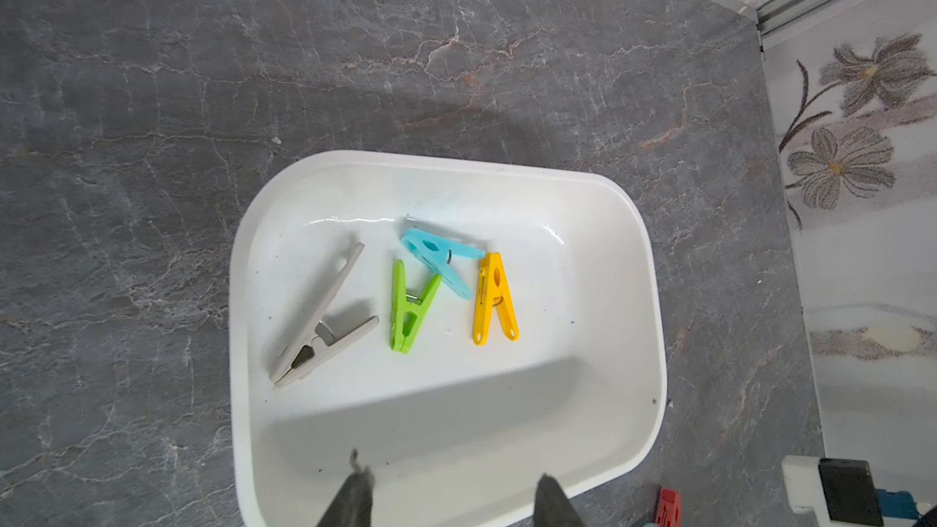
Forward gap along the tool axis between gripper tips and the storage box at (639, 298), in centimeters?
16.4 centimeters.
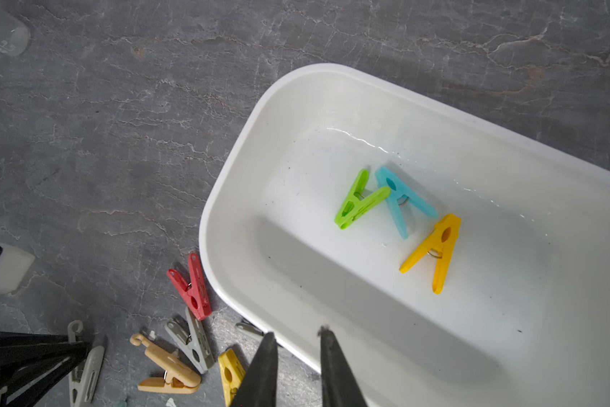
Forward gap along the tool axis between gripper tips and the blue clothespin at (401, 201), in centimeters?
11.8 centimeters.
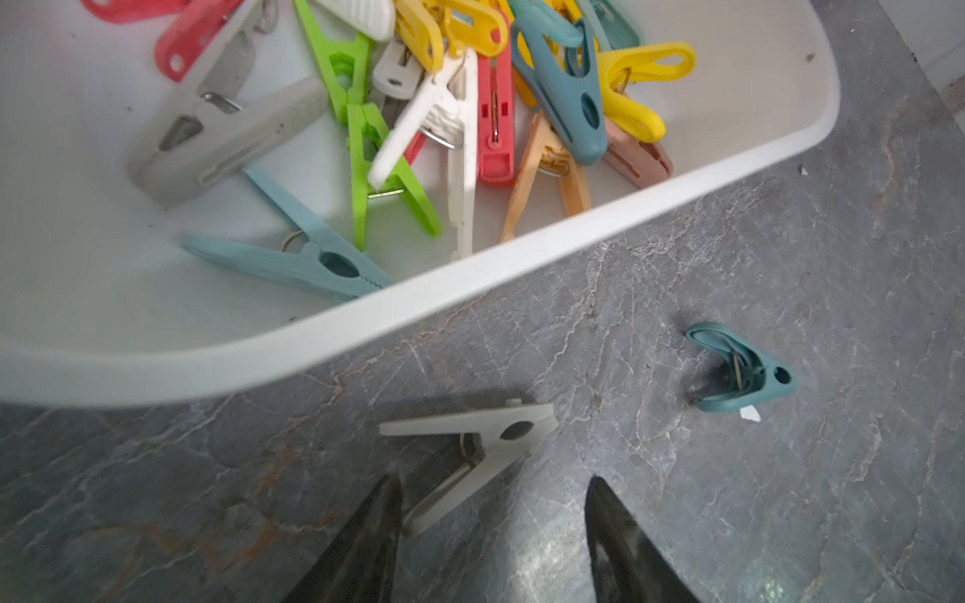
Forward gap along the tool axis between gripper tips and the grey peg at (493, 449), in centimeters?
1.3 centimeters.
